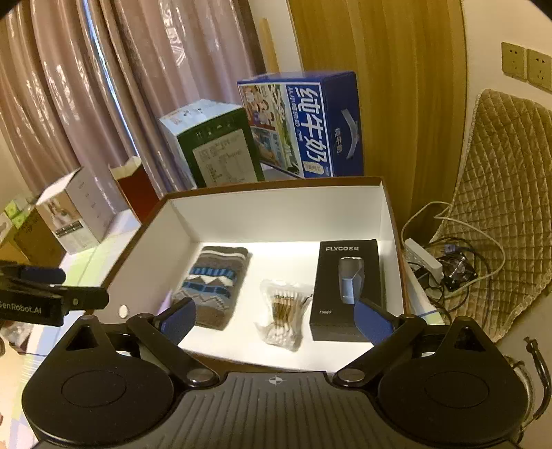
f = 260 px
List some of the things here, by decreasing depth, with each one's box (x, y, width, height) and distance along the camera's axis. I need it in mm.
1. white power strip: [404, 238, 39, 45]; 633 mm
2. white box: [37, 168, 78, 86]; 474 mm
3. blue milk carton box: [238, 71, 126, 107]; 434 mm
4. green cardboard box: [160, 99, 104, 89]; 395 mm
5. white open box: [95, 177, 311, 195]; 394 mm
6. gray patterned knit fabric: [174, 246, 75, 84]; 359 mm
7. black shaver box: [310, 239, 75, 103]; 297 mm

